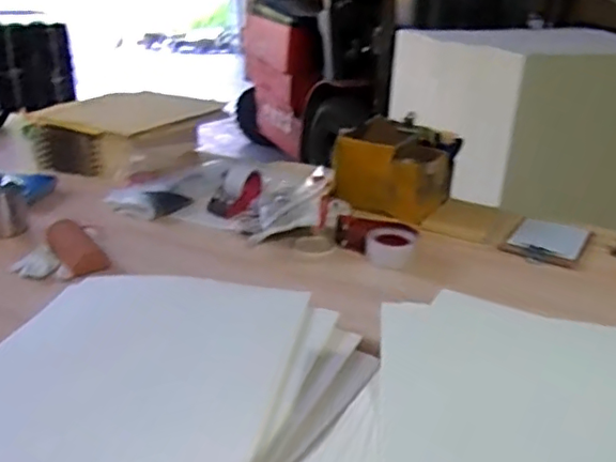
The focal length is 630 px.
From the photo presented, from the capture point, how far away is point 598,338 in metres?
0.56

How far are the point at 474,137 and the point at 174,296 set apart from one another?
64.28 inches

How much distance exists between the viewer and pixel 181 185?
4.519 ft

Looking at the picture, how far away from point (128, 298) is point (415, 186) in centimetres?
69.1

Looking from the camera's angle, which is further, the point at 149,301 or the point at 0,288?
the point at 0,288

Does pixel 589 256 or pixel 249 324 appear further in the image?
pixel 589 256

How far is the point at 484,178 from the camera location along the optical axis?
7.226 feet

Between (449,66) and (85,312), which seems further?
(449,66)

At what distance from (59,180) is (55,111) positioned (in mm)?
302

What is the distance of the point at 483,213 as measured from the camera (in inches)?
55.16

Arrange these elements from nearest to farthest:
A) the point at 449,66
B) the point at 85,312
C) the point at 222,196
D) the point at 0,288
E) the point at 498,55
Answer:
the point at 85,312 < the point at 0,288 < the point at 222,196 < the point at 498,55 < the point at 449,66

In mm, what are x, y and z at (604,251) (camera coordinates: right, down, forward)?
(576, 40, 1227)

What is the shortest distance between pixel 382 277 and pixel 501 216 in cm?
40.8

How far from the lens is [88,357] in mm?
769

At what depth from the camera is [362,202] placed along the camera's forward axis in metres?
1.33

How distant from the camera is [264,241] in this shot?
3.885 ft

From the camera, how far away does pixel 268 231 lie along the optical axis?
3.884 ft

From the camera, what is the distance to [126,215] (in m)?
1.27

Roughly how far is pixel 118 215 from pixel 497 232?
2.566 feet

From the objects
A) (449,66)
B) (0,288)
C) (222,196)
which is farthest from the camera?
(449,66)

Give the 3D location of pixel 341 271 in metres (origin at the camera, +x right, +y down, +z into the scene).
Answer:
(0.061, 0.072, 1.137)

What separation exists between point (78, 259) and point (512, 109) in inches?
59.39

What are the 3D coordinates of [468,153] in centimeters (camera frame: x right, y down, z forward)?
(57.6, -27.7, 226.1)
